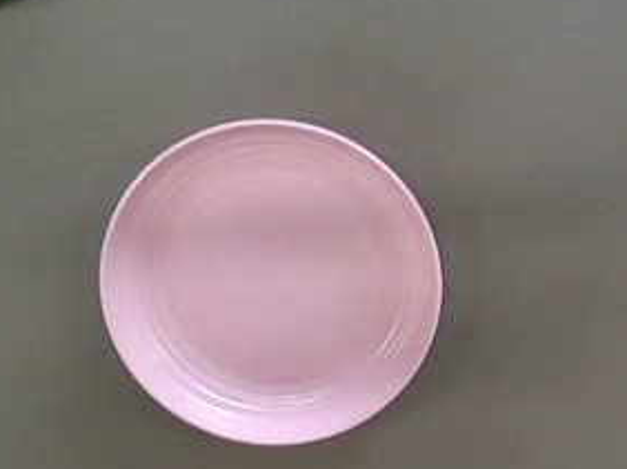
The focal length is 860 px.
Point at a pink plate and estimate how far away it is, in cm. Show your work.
Pixel: (272, 272)
Edge pixels: (101, 282), (441, 282)
Size in the image = 441 - 101 = 340 px
Physical size ≈ 19.8 cm
Depth = focal length * physical size / size in the image = 860 * 19.8 / 340 = 50.1 cm
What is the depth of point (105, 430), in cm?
54.6
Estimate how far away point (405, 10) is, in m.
0.489
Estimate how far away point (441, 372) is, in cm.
54.8
